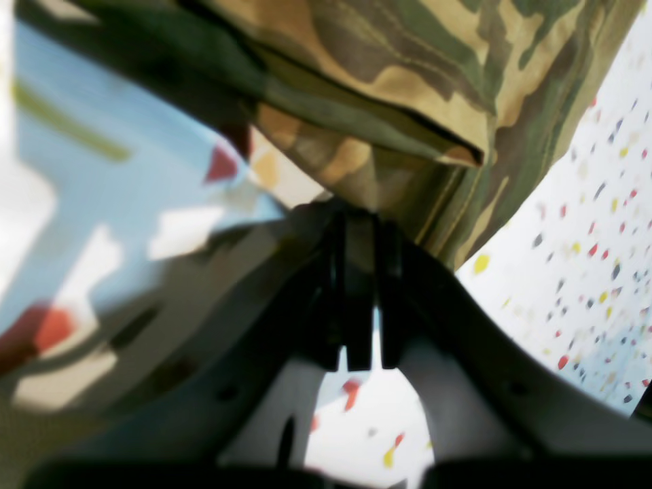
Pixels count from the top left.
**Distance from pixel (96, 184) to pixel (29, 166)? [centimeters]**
About 1 cm

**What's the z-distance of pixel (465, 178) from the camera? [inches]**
About 5 in

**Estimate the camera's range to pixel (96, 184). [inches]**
About 3 in

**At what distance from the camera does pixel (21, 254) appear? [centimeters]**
About 8 cm

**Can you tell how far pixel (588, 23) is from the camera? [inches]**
About 6 in

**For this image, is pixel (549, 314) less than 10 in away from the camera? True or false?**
True

